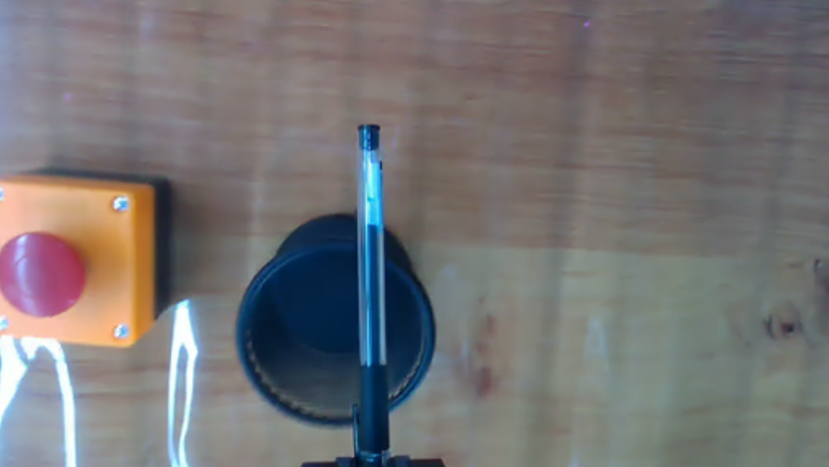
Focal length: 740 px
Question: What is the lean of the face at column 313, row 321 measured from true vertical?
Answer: 89 degrees.

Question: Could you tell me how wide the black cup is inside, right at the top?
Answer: 7.9 cm.

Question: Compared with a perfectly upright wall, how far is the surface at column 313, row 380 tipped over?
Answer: 4 degrees.

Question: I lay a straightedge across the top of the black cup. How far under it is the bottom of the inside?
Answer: 8.8 cm.

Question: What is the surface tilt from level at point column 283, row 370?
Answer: 86 degrees.

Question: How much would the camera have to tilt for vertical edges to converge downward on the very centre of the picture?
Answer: 11 degrees.

